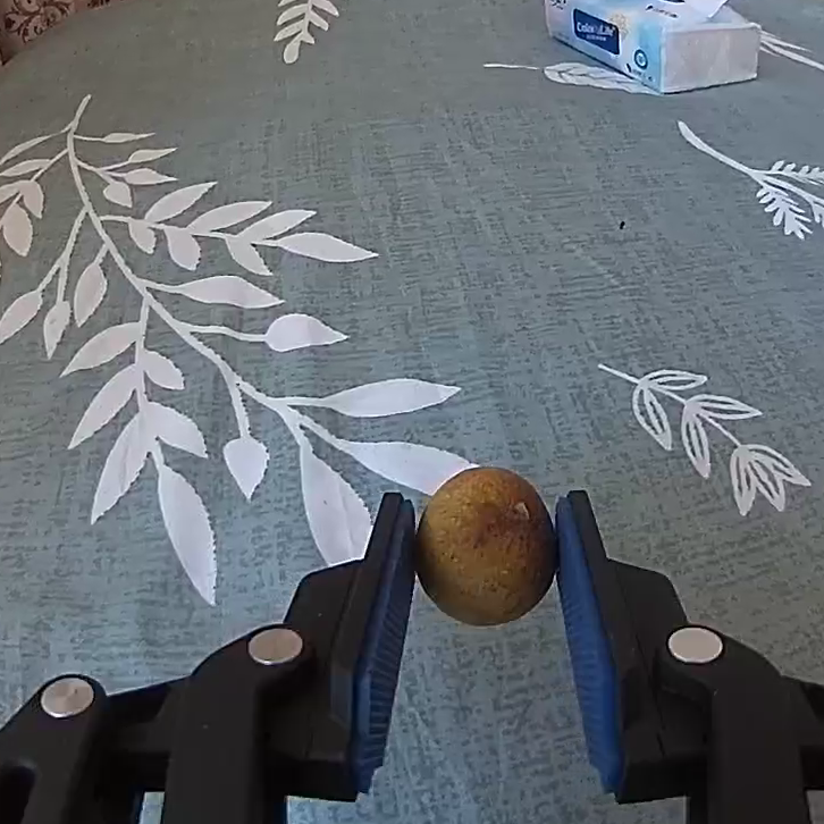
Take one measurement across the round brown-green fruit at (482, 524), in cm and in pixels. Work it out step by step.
True size: about 2.8 cm
Opposite edges: (476, 468), (493, 624)
Size in pixels = sqrt((493 - 476)^2 + (624 - 468)^2) = 157 px
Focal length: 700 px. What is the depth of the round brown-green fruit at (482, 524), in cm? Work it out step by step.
Distance = focal length * true size / size in pixels = 700 * 2.8 / 157 = 12.5 cm
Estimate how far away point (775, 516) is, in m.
0.186
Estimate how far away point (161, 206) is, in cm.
29.5
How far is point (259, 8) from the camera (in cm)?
48.1
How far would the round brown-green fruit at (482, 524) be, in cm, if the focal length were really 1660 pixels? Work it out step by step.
Distance = focal length * true size / size in pixels = 1660 * 2.8 / 157 = 29.6 cm
